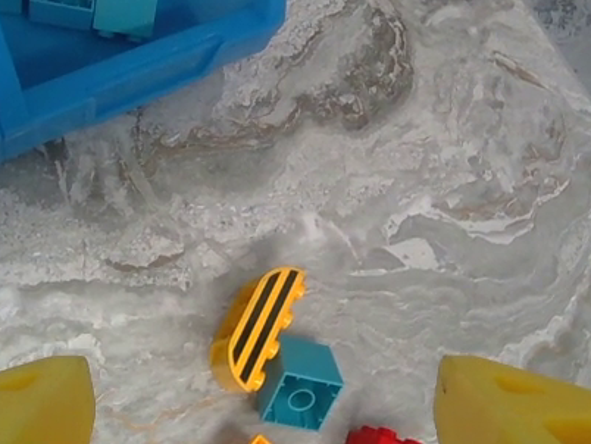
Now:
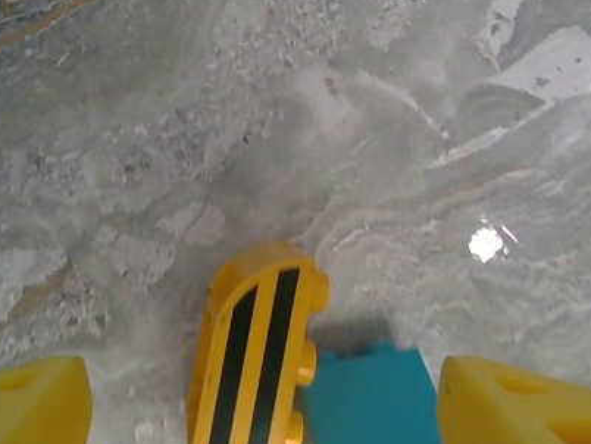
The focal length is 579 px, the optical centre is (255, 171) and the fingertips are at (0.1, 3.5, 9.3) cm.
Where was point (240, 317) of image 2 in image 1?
[270, 282]
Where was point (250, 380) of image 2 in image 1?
[266, 312]
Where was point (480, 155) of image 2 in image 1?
[373, 277]
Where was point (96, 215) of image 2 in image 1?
[202, 236]
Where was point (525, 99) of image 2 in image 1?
[397, 261]
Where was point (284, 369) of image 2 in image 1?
[279, 315]
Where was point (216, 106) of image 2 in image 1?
[267, 212]
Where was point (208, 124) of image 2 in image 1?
[261, 217]
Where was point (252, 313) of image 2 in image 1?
[275, 283]
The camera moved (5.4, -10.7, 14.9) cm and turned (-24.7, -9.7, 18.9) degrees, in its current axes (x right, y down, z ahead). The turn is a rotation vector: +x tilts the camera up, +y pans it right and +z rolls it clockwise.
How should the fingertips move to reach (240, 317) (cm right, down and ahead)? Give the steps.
In image 1: (270, 282)
Lens distortion: small
With the camera's turn undone = (270, 282) rotated by (24.7, 9.7, -18.9) degrees = (364, 4)
Disparity in y = 4 - 317 = -313 px
Pixels from centre = 4 - 171 = -167 px
Depth = (focal length × move down - pixels from centre × move ahead) / disparity = (579 × (-10.7) - (-167) × 14.9) / (-313) = (-6195.3 - (-2488.3)) / (-313) = -3707 / (-313) = 11.8 cm
Right of the camera = (x - centre x) × depth / focal length = (240 - 255) × 11.8 / 579 = -0.3 cm
Down from the camera = (y - centre y) × depth / focal length = (317 - 171) × 11.8 / 579 = 3.0 cm
Offset = (right, down, depth) - fingertips = (-0.3, 3.0, 11.8) - (0.1, 3.5, 9.3) = (-0.4, -0.5, 2.5) cm
Would the fingertips close on that exact spot? no
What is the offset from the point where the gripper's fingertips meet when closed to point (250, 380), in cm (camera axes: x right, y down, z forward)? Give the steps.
In image 1: (266, 312)
Lens distortion: small
With the camera's turn undone = (266, 312) rotated by (24.7, 9.7, -18.9) degrees = (369, 34)
Disparity in y = 34 - 380 = -346 px
Pixels from centre = 34 - 171 = -137 px
Depth = (focal length × move down - pixels from centre × move ahead) / disparity = (579 × (-10.7) - (-137) × 14.9) / (-346) = (-6195.3 - (-2041.3)) / (-346) = -4154 / (-346) = 12.0 cm
Right of the camera = (x - centre x) × depth / focal length = (250 - 255) × 12.0 / 579 = -0.1 cm
Down from the camera = (y - centre y) × depth / focal length = (380 - 171) × 12.0 / 579 = 4.3 cm
Offset = (right, down, depth) - fingertips = (-0.1, 4.3, 12.0) - (0.1, 3.5, 9.3) = (-0.2, 0.8, 2.7) cm
Would the fingertips close on that exact spot? no
